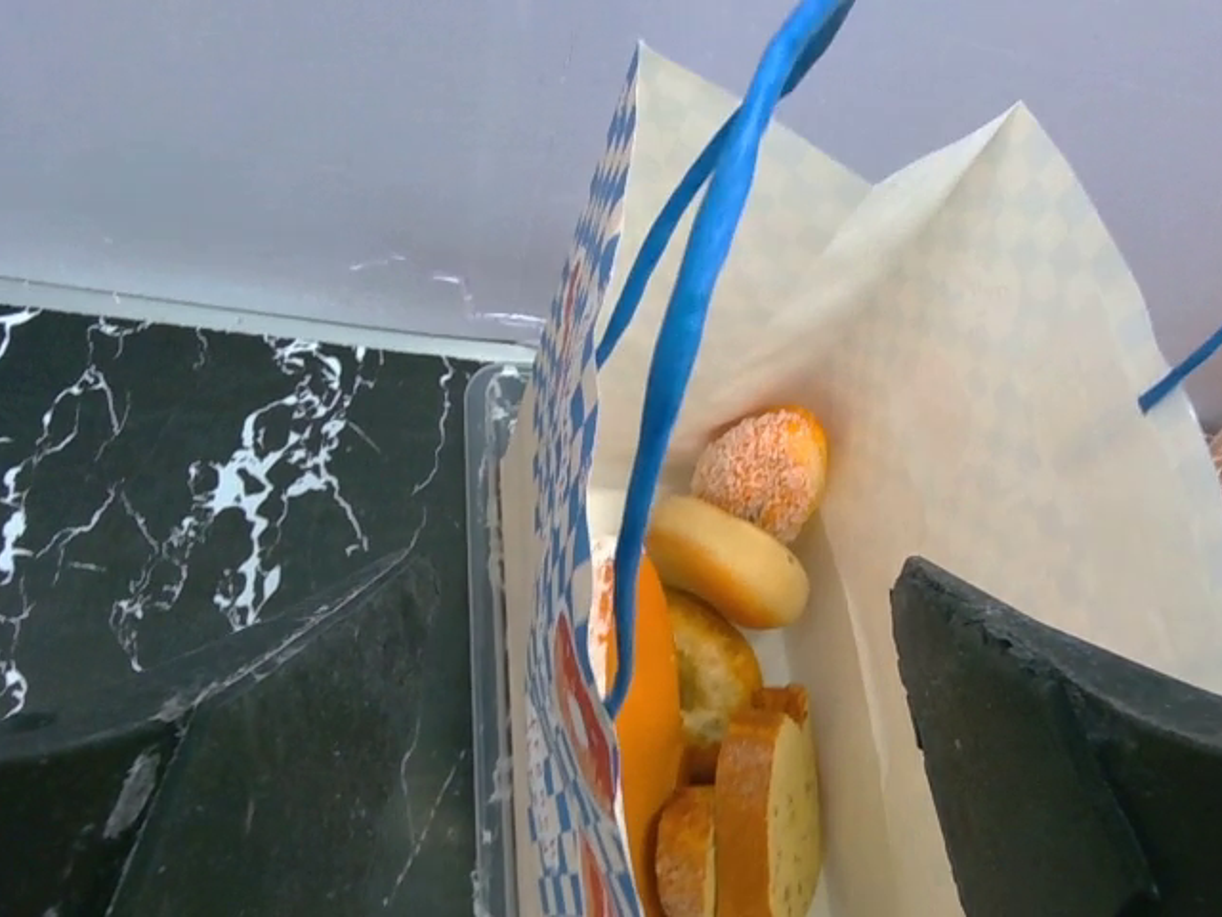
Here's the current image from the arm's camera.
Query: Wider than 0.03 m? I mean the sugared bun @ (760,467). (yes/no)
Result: Yes
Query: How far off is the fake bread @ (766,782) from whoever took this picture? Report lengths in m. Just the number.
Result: 0.336
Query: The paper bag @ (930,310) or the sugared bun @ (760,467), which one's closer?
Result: paper bag
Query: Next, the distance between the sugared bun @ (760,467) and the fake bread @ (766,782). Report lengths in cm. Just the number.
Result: 13.9
